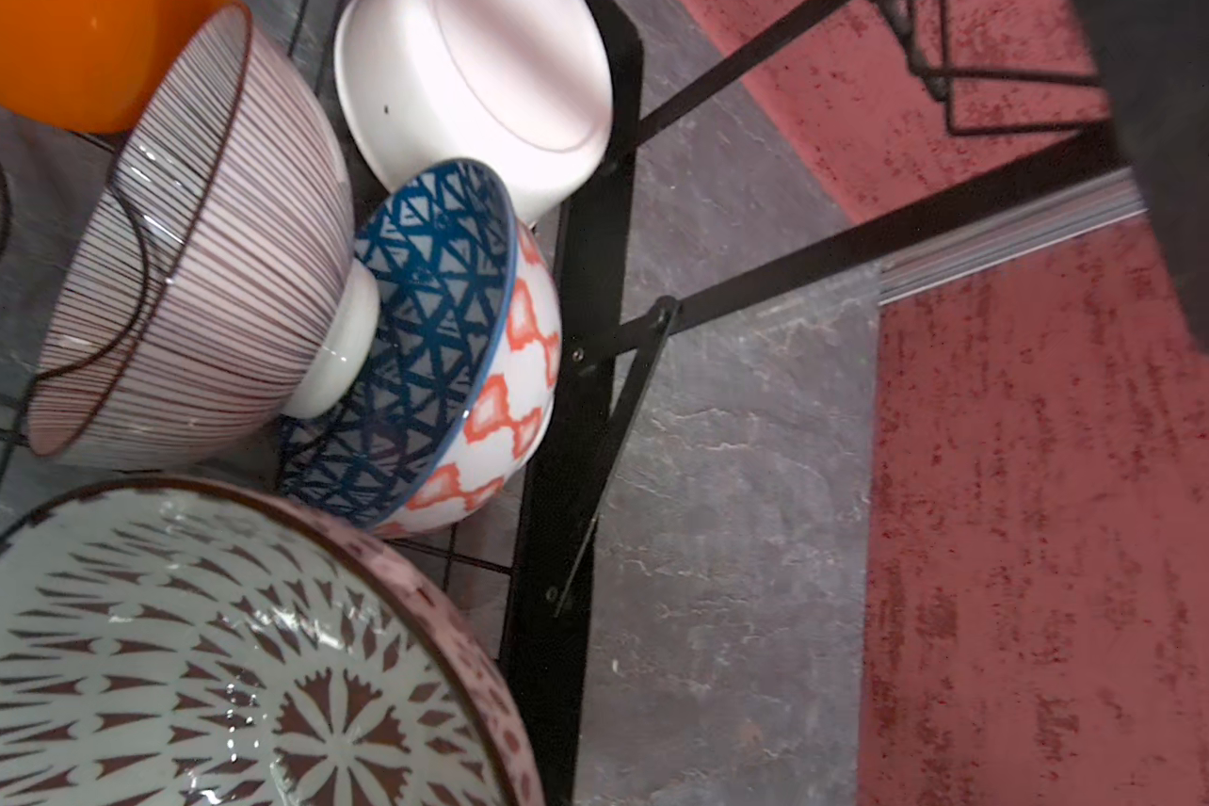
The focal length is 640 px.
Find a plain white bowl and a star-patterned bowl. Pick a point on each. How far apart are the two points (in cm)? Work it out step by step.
Plain white bowl: at (468, 44), depth ≈ 21.9 cm
Star-patterned bowl: at (223, 754), depth ≈ 13.9 cm
Difference across the image ≈ 20.4 cm
Depth difference = 21.9 − 13.9 = 8.0 cm
Distance = √(difference across the image² + depth difference²) = √(20.4² + 8.0²) = 21.9 cm
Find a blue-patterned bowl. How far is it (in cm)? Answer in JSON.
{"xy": [474, 276], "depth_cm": 19.3}
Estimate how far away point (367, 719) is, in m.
0.134
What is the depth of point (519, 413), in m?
0.169
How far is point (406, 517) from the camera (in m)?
0.168
